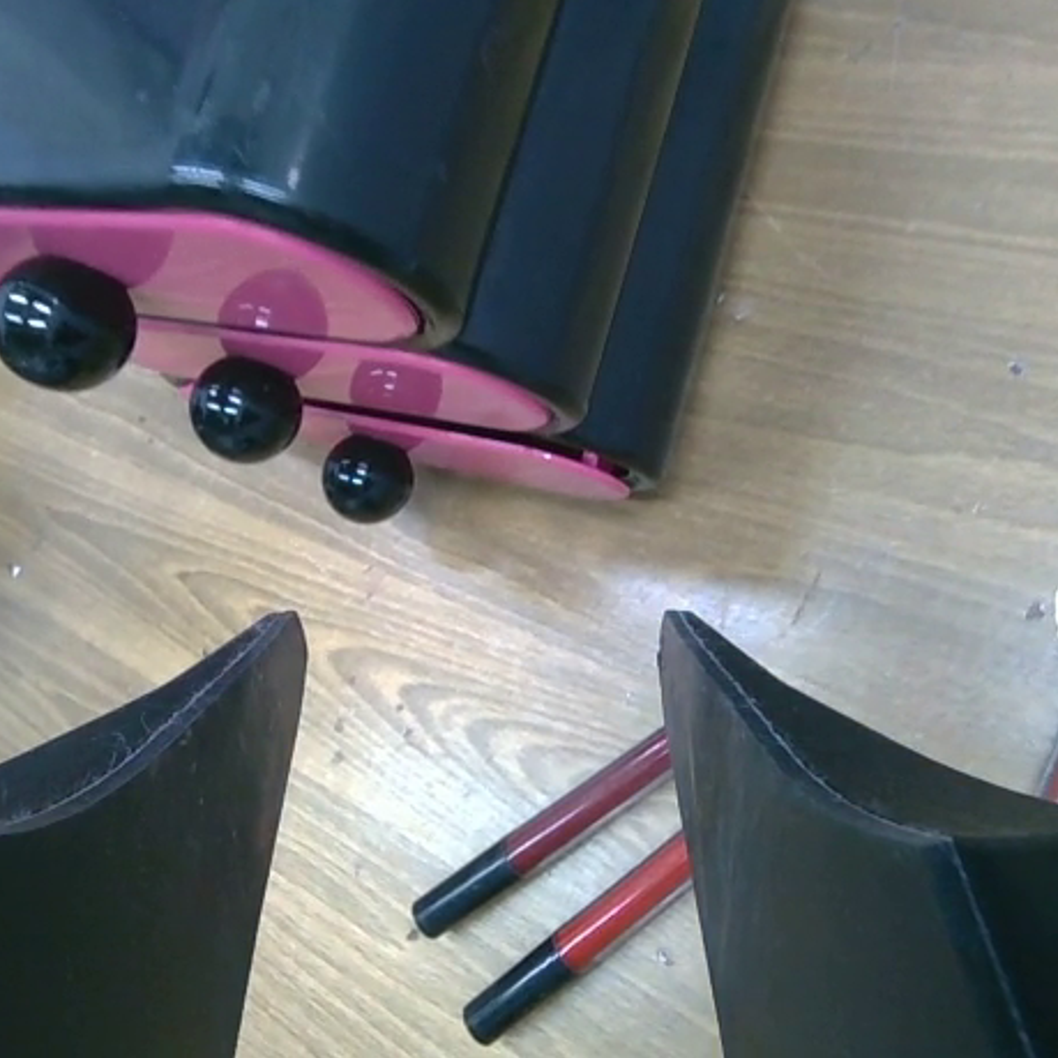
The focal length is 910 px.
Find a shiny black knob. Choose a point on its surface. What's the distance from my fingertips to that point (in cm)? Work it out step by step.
Where the fingertips would meet: at (478, 634), depth ≈ 14.9 cm
Shiny black knob: at (61, 319), depth ≈ 19.4 cm
Forward = object depth - fingertip depth = 19.4 - 14.9 = 4.5 cm
Right of the fingertips ≈ -9.2 cm
Down from the fingertips ≈ -6.2 cm
Straight-line distance = √(forward² + right² + down²) = √(4.5² + (-9.2)² + (-6.2)²) = 12.0 cm
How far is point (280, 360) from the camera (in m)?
0.235
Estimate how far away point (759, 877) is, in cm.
8.9
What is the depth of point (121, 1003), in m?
0.081
